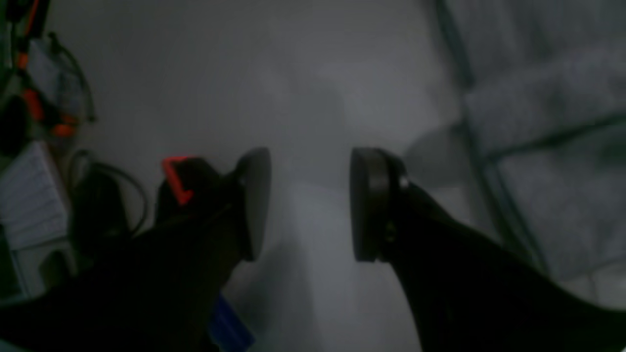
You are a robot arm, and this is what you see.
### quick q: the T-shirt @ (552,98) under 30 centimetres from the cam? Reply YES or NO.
YES

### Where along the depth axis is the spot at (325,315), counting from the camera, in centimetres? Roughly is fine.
19 centimetres

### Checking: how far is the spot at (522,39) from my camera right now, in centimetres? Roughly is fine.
12 centimetres

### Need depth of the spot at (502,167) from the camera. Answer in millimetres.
131 millimetres

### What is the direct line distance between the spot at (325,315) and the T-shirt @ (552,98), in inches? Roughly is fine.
7 inches

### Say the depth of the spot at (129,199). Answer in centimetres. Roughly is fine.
29 centimetres

